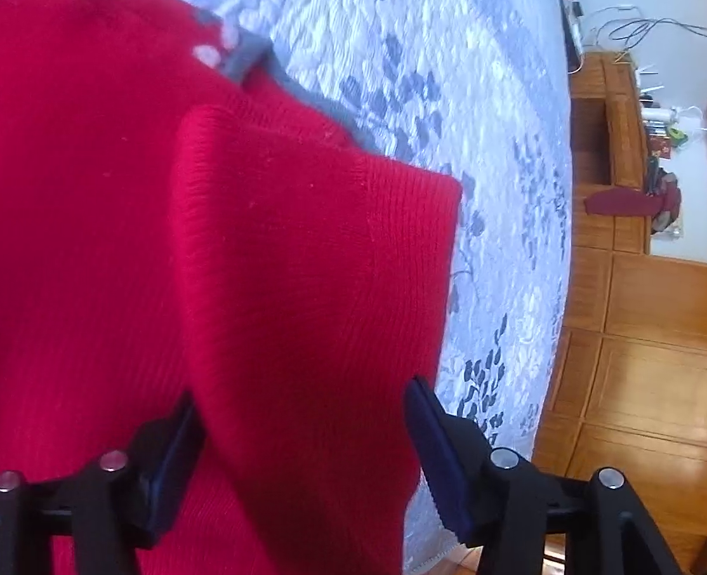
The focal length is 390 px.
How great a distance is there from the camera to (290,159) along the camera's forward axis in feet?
0.464

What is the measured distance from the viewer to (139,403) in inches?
4.25

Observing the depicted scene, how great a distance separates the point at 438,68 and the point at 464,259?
0.547ft

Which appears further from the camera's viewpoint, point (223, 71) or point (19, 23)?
point (223, 71)

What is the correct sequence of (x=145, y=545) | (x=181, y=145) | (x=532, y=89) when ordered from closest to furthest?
(x=145, y=545) < (x=181, y=145) < (x=532, y=89)

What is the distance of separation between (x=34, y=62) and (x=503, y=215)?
0.407m

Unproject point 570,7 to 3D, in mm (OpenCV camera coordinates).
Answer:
(1070, -1277, 1259)

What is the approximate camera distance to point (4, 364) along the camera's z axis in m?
0.075

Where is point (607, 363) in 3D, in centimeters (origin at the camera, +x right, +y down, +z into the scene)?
(111.1, 32.7, 140.7)

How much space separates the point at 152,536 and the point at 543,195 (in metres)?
0.607

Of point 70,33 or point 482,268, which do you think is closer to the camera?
point 70,33

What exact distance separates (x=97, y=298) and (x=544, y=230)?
58.3 centimetres

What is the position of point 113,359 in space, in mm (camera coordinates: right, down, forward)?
(-73, 23, 102)

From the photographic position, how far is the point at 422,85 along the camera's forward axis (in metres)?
0.274

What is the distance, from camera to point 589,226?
5.166 feet

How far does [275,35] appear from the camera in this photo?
6.47 inches

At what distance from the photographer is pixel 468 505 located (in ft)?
0.226

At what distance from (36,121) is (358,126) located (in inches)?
6.82

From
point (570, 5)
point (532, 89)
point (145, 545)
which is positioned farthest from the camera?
point (570, 5)

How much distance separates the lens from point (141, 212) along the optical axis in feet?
0.349

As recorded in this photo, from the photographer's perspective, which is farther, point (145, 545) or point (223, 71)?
point (223, 71)

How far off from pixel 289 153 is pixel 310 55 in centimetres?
8.5

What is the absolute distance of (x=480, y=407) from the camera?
395 mm
